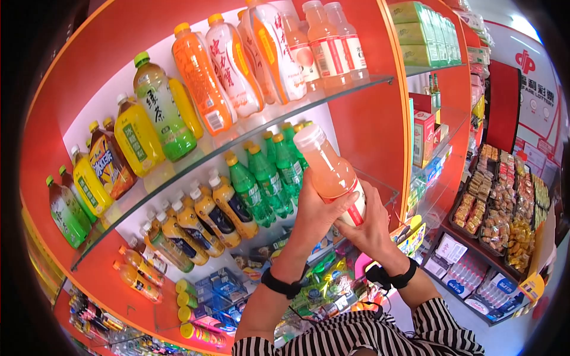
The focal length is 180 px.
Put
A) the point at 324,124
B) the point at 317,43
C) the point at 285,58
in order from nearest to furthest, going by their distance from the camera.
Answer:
the point at 285,58
the point at 317,43
the point at 324,124

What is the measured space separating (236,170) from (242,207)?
0.113 m

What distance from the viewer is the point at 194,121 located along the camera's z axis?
0.308 m

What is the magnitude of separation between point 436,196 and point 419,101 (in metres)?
1.003

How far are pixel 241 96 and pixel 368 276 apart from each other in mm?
425

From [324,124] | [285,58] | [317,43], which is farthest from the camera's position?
[324,124]

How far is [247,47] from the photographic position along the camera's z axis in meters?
0.276

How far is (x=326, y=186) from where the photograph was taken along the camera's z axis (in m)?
0.257

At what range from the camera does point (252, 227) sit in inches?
20.09

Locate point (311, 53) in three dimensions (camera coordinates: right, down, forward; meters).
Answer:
(0.026, -0.262, 0.302)

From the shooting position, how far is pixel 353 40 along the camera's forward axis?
28.9 centimetres

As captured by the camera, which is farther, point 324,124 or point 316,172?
point 324,124

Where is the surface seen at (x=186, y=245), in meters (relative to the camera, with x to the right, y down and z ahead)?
(-0.328, 0.186, 0.440)

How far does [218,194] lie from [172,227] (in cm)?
17.5

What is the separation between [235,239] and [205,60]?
0.476m

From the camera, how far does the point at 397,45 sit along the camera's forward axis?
0.852ft

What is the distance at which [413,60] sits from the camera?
0.404m

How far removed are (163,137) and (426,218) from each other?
174.9cm

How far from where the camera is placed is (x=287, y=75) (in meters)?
0.259

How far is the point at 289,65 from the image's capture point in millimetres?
254

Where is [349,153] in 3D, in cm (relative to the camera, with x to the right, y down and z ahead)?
(20.4, -11.3, 70.4)

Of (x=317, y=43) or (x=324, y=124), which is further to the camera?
(x=324, y=124)
